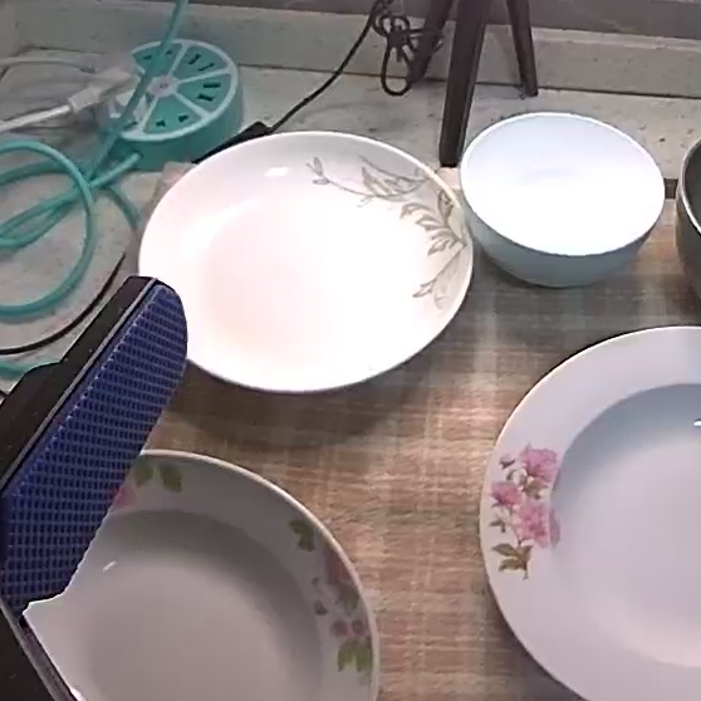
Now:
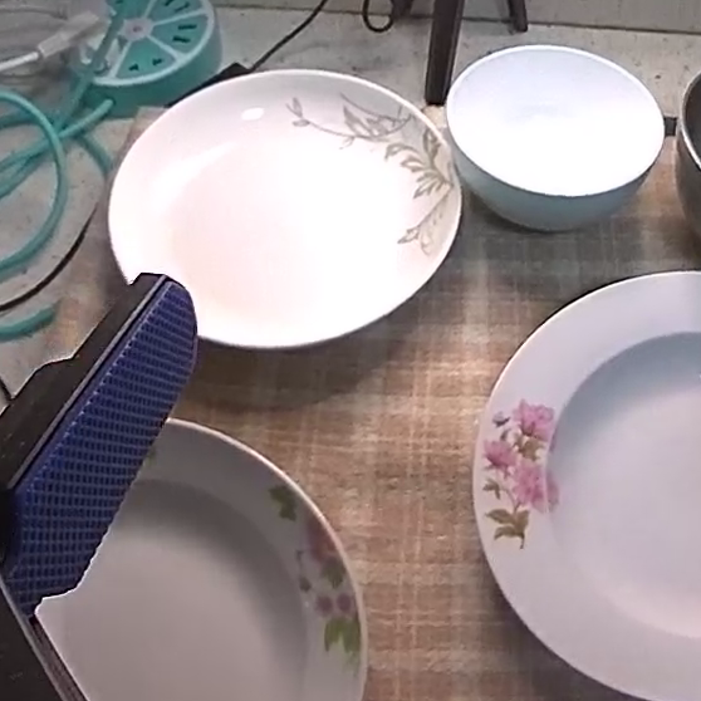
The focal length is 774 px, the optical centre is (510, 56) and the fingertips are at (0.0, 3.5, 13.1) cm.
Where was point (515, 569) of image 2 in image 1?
[518, 599]
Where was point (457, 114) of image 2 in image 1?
[470, 176]
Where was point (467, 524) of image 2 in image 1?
[475, 557]
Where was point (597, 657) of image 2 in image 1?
[595, 682]
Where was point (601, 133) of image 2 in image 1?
[605, 194]
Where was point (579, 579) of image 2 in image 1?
[579, 610]
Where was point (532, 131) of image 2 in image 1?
[540, 191]
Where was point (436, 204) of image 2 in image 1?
[449, 260]
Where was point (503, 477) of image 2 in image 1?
[508, 514]
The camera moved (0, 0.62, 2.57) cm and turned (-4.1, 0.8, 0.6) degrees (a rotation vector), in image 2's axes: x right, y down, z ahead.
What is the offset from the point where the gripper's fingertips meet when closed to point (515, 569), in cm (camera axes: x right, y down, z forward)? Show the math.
In image 1: (518, 599)
Lens distortion: too large to triangulate
Depth ≈ 24.5 cm
Right of the camera ≈ 0.2 cm
Down from the camera ≈ 19.3 cm
Offset = (right, down, depth) - fingertips = (0.2, 19.3, 24.5) - (0.0, 3.5, 13.1) = (0.2, 15.8, 11.4) cm
Would the fingertips close on that exact spot? no
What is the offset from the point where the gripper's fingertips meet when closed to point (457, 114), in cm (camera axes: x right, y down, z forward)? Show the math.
In image 1: (470, 176)
Lens distortion: small
Corrected for the turn = (470, 176) rotated by (4.1, -0.8, -0.6) degrees = (460, 120)
Parallax in y = 120 - 114 = 6 px, too small to triangulate
Depth ≈ 38.5 cm
Right of the camera = (x - centre x) × depth / focal length = (457 - 510) × 38.5 / 774 = -2.6 cm
Down from the camera = (y - centre y) × depth / focal length = (114 - 56) × 38.5 / 774 = 2.9 cm
Offset = (right, down, depth) - fingertips = (-2.6, 2.9, 38.5) - (0.0, 3.5, 13.1) = (-2.6, -0.6, 25.4) cm
Would the fingertips close on that exact spot? no
